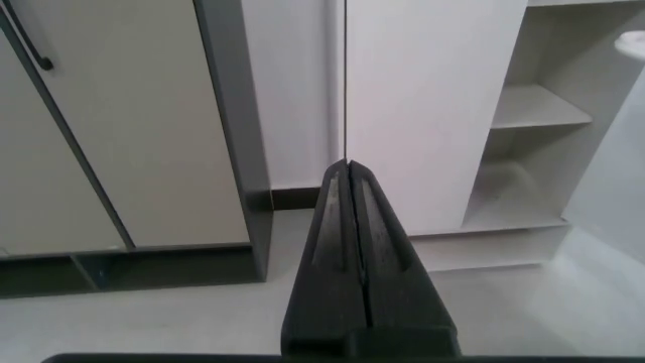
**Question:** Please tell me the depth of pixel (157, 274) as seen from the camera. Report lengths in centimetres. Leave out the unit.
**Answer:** 80.5

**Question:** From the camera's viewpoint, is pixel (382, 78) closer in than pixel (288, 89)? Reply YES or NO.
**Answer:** YES

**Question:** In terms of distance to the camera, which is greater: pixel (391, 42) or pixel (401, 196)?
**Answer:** pixel (401, 196)

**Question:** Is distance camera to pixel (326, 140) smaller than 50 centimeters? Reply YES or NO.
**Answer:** NO

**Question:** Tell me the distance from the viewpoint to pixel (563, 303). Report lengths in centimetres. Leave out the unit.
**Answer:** 74.8

